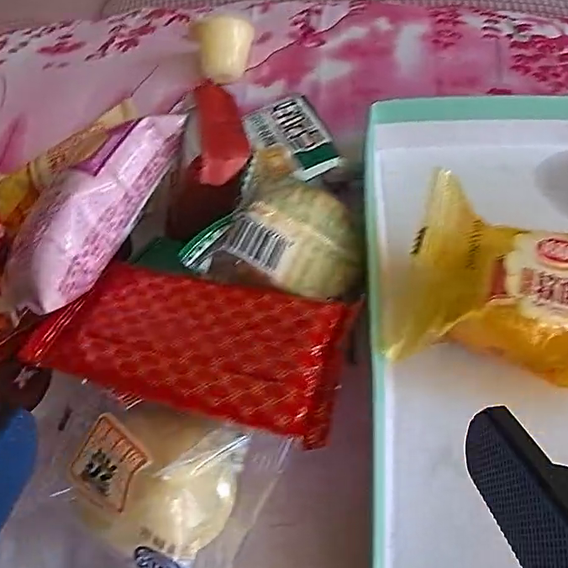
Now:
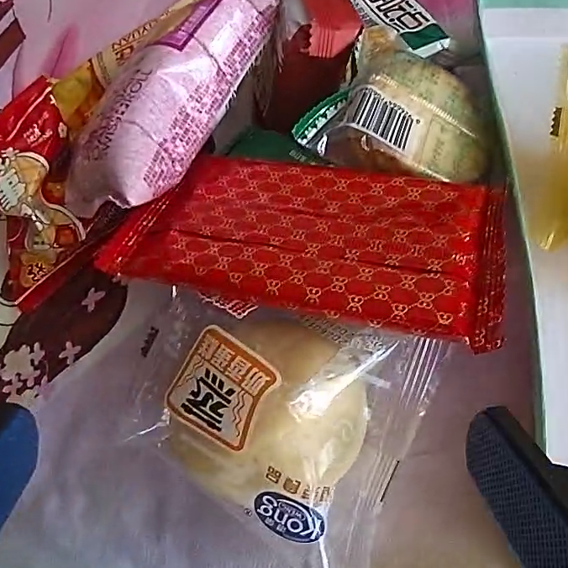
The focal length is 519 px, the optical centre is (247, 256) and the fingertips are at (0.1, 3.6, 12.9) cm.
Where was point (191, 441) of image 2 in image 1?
[88, 504]
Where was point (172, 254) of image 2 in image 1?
[80, 351]
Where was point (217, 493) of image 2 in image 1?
[108, 546]
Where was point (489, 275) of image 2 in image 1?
[328, 384]
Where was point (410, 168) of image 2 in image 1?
[279, 286]
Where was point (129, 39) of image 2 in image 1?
[62, 148]
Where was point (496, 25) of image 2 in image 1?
[389, 140]
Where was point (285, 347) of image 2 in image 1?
[166, 432]
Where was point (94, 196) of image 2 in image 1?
[20, 297]
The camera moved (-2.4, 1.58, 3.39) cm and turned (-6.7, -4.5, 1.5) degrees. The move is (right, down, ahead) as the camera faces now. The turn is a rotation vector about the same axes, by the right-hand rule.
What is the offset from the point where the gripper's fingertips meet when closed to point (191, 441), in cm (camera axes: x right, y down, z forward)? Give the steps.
Match in image 1: (88, 504)
Lens distortion: too large to triangulate
Depth by eye: about 13.0 cm
Right of the camera: about -1.5 cm
Down from the camera: about 4.9 cm
Offset = (right, down, depth) - fingertips = (-1.5, 4.9, 13.0) - (0.1, 3.6, 12.9) = (-1.6, 1.3, 0.1) cm
Between the fingers? maybe
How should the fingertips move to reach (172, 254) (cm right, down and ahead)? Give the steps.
Match in image 1: (80, 351)
Lens distortion: too large to triangulate
Depth by eye: about 15.5 cm
Right of the camera = (x - centre x) * depth / focal length = (172 - 247) * 15.5 / 519 = -2.2 cm
Down from the camera = (y - centre y) * depth / focal length = (254 - 256) * 15.5 / 519 = -0.1 cm
Offset = (right, down, depth) - fingertips = (-2.2, -0.1, 15.5) - (0.1, 3.6, 12.9) = (-2.3, -3.7, 2.6) cm
Between the fingers? no
